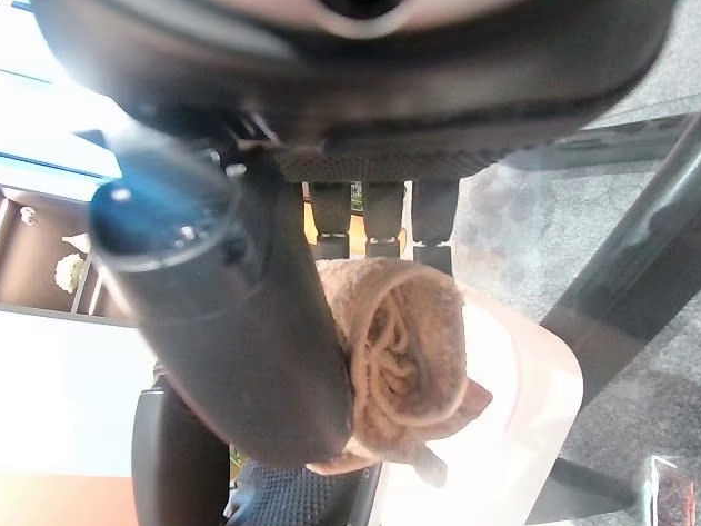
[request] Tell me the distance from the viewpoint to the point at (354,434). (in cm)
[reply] I'd say 7.8 centimetres.
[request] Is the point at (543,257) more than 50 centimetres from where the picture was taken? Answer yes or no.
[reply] yes
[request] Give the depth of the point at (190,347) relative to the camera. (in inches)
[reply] That's 2.1 inches.
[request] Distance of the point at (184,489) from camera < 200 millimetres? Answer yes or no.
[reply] yes
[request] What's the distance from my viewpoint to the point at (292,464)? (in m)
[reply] 0.079 metres or so.
